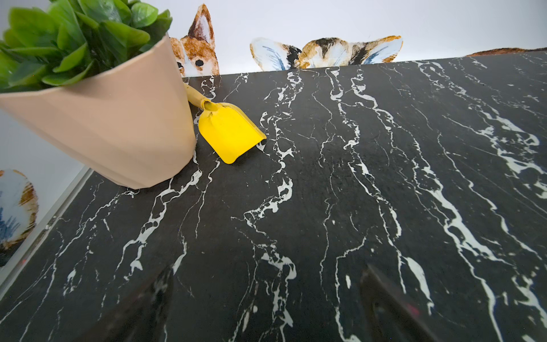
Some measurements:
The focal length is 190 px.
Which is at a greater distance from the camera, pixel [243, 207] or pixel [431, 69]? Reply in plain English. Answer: Pixel [431, 69] sits farther back.
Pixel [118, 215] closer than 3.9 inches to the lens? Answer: No
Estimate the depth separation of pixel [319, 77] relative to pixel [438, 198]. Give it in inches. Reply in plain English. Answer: Around 6.5 inches deeper.
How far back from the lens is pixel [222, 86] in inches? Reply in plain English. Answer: Pixel [222, 86] sits about 14.2 inches away.
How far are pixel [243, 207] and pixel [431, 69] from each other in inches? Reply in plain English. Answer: Roughly 15.9 inches.
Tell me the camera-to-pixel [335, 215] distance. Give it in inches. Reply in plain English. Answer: Pixel [335, 215] sits about 7.3 inches away.
